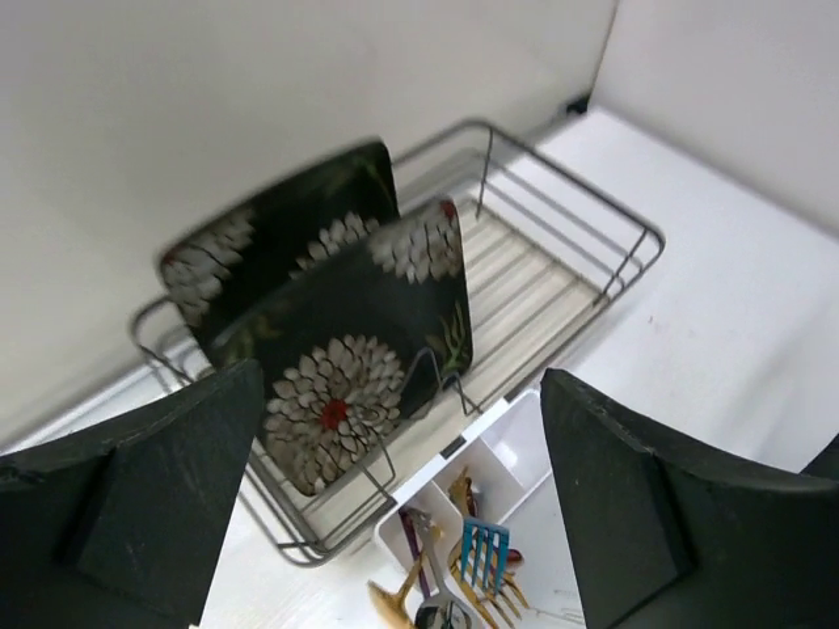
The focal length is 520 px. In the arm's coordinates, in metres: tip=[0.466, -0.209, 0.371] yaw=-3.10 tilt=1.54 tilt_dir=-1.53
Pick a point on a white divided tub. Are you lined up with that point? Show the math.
White divided tub: at (502, 448)
Spot straight below the gripper: (407, 553)
Gap right in the picture: about 0.065 m
Gap up in the picture: about 0.071 m
Picture right, in the arm's axes = (cos(yaw), sin(yaw)) = (cos(-3.10), sin(-3.10)) = (-0.999, -0.042)
Picture up, in the arm's axes = (-sin(yaw), cos(yaw)) = (0.042, -0.999)
Move = gap right * picture right + gap up * picture up = 0.065 * (-0.999, -0.042) + 0.071 * (0.042, -0.999) = (-0.062, -0.074) m
New position = tip + move = (0.466, -0.209) + (-0.062, -0.074) = (0.404, -0.283) m
Distance to move = sqrt((-0.062)^2 + (-0.074)^2) = 0.097 m
Lined up (within 0.02 m)? 0.097 >= 0.02, so no
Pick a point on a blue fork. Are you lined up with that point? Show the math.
Blue fork: at (490, 537)
Spot straight below the gripper: (407, 553)
Gap right in the picture: about 0.043 m
Gap up in the picture: about -0.006 m (measured in the arm's xy plane; from this camera angle, the point appears above the landing spot)
Picture right, in the arm's axes = (cos(yaw), sin(yaw)) = (cos(-3.10), sin(-3.10)) = (-0.999, -0.042)
Picture up, in the arm's axes = (-sin(yaw), cos(yaw)) = (0.042, -0.999)
Move = gap right * picture right + gap up * picture up = 0.043 * (-0.999, -0.042) + (-0.006) * (0.042, -0.999) = (-0.043, 0.004) m
New position = tip + move = (0.466, -0.209) + (-0.043, 0.004) = (0.423, -0.205) m
Distance to move = sqrt((-0.043)^2 + 0.004^2) = 0.043 m
Lined up (within 0.02 m)? 0.043 >= 0.02, so no
